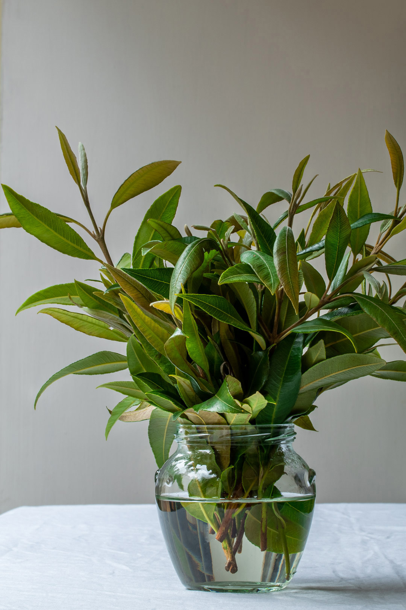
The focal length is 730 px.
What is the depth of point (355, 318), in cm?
62.7
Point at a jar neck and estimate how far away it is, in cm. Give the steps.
Position in the image: (235, 434)
Edge pixels: (176, 434), (295, 434)
Span in the image = 295 - 176 = 119 px
Actual span ≈ 9.9 cm
Distance = focal length × actual span / span in the image = 730 × 9.9 / 119 = 60.7 cm
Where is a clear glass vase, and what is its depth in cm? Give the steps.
Position in the image: (235, 506)
Edge pixels: (234, 426), (236, 590)
Span in the image = √((236 - 234)² + (590 - 426)²) = 164 px
Actual span ≈ 13.7 cm
Distance = focal length × actual span / span in the image = 730 × 13.7 / 164 = 61.0 cm
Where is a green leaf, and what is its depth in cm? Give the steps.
Position in the image: (89, 367)
Edge pixels: (36, 395), (124, 356)
Span in the image = √((124 - 36)² + (395 - 356)²) = 96 px
Actual span ≈ 9.1 cm
Distance = focal length × actual span / span in the image = 730 × 9.1 / 96 = 69.2 cm
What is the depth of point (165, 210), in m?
0.718
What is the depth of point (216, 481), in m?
0.604
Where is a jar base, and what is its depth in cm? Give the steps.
Position in the image: (237, 587)
Edge pixels: (186, 587), (288, 583)
Span in the image = √((288 - 186)² + (587 - 583)²) = 102 px
Actual span ≈ 8.7 cm
Distance = focal length × actual span / span in the image = 730 × 8.7 / 102 = 62.3 cm
